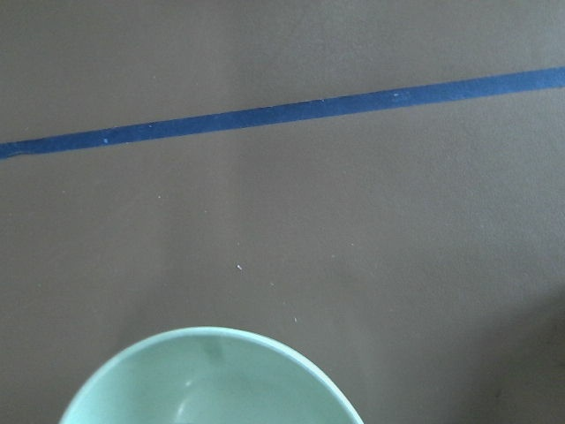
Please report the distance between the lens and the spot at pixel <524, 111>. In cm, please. 20 centimetres
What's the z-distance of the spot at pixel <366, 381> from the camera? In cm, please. 20 centimetres
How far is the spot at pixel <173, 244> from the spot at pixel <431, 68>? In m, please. 0.17 metres
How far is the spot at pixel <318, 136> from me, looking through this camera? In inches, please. 9 inches
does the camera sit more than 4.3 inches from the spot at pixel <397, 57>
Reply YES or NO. YES
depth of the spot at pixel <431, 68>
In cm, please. 21 centimetres
